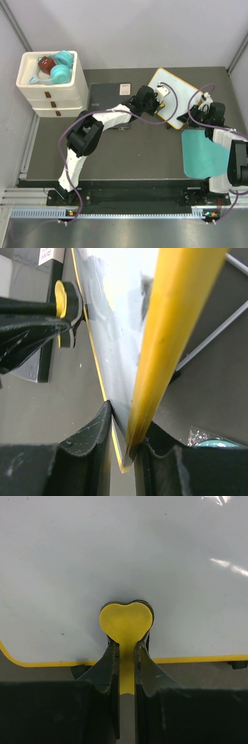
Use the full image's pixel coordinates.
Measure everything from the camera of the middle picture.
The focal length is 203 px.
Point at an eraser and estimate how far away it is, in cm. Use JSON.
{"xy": [60, 292], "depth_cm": 18.9}
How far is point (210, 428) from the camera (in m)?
0.184
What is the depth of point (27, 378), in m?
0.385
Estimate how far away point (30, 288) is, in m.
0.409
